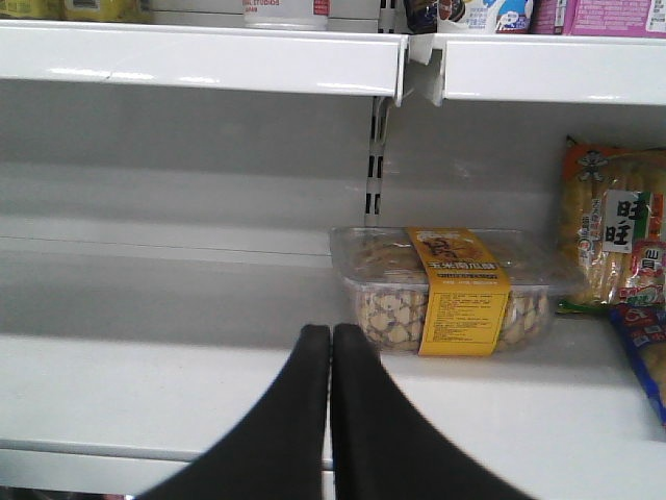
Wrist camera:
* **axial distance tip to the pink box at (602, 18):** 9.8 inches
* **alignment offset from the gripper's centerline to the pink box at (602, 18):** right 6.7 inches / up 3.1 inches
